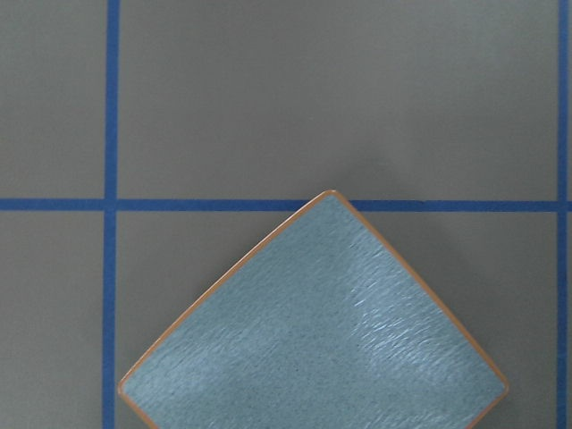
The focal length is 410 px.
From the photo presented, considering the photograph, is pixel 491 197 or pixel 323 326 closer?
pixel 323 326

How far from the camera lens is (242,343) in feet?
1.030

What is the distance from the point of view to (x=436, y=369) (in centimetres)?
31.8

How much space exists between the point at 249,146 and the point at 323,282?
0.439ft

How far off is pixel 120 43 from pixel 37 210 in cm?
15.6

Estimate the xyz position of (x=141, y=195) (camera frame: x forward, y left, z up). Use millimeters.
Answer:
(351, 122, 18)

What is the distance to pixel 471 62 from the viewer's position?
0.378m

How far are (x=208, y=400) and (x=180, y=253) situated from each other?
120 millimetres

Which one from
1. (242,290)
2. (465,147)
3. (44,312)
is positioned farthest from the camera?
(465,147)

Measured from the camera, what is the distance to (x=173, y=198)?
1.159 ft

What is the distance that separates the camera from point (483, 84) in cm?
37.9

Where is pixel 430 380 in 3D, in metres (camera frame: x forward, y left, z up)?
(0.319, -0.111, -0.126)

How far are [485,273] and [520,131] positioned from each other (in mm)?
134

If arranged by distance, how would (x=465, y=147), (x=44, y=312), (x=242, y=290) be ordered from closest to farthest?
(x=242, y=290)
(x=44, y=312)
(x=465, y=147)

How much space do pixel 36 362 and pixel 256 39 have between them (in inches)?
12.98

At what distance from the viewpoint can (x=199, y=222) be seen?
35.5cm

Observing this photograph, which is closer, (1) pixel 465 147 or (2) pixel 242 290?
(2) pixel 242 290

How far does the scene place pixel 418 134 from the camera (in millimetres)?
373

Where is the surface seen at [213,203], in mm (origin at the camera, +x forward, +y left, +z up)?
(356, 63, 11)

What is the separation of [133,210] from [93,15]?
16.7cm

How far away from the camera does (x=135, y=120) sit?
1.149 ft

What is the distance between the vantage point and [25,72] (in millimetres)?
342

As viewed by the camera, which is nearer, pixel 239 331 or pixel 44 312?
pixel 239 331
